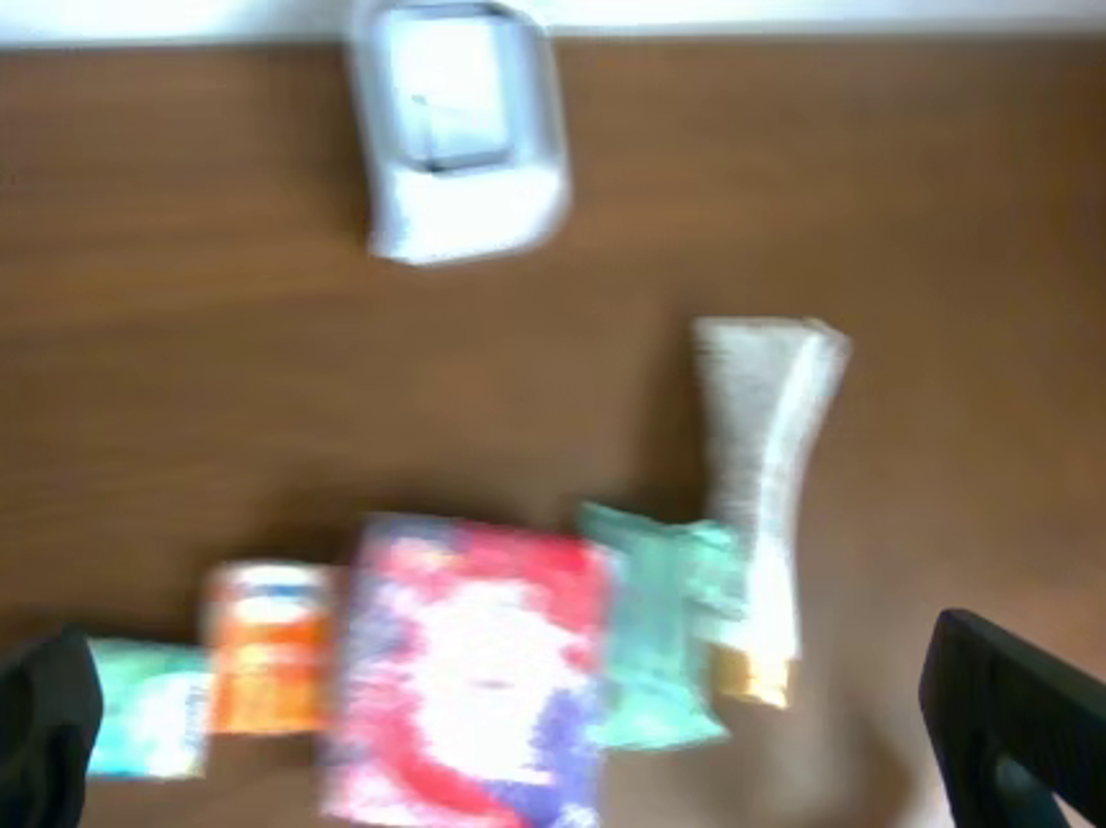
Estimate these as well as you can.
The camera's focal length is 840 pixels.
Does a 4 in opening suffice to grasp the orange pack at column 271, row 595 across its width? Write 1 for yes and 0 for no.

1

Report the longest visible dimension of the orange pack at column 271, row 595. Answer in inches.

3.0 in

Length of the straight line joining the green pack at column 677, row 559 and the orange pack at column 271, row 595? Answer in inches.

8.3 in

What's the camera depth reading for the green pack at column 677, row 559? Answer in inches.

17.8 in

